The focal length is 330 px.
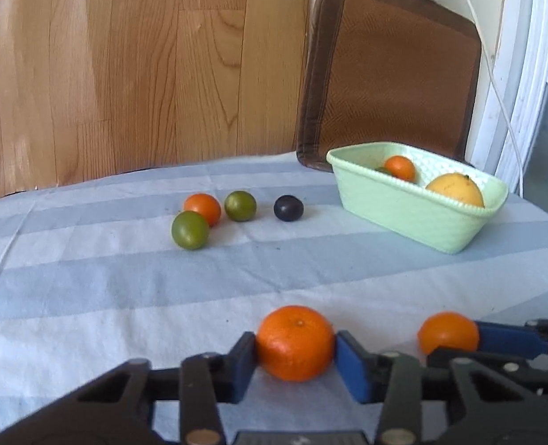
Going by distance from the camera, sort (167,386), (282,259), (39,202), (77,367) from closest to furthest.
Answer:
1. (167,386)
2. (77,367)
3. (282,259)
4. (39,202)

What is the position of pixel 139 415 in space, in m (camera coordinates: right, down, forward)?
(-0.034, 0.045, 0.065)

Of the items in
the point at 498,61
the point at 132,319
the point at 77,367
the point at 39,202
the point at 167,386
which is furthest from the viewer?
the point at 498,61

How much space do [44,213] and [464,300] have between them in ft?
1.338

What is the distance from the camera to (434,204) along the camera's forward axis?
244mm

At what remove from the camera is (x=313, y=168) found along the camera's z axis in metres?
0.473

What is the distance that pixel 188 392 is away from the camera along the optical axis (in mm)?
76

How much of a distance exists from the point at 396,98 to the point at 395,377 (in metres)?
0.524

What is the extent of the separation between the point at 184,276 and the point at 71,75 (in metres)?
0.344

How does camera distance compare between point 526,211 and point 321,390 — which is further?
point 526,211

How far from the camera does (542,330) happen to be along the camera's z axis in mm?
129

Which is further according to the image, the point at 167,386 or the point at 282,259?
the point at 282,259

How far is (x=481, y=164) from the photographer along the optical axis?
63.1 centimetres

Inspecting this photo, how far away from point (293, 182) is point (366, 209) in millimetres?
119

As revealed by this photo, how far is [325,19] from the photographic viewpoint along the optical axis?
1.310ft

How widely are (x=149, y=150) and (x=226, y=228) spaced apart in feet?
0.782

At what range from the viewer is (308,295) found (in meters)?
0.207

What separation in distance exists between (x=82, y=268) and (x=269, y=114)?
35.0cm

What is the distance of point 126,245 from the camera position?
9.67 inches

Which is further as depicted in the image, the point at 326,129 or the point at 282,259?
the point at 326,129

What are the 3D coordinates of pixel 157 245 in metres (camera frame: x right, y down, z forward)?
(-0.091, 0.016, 0.249)

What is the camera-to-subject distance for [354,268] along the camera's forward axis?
0.237m

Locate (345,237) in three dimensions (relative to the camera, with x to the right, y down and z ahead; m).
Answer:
(0.061, 0.012, 0.277)
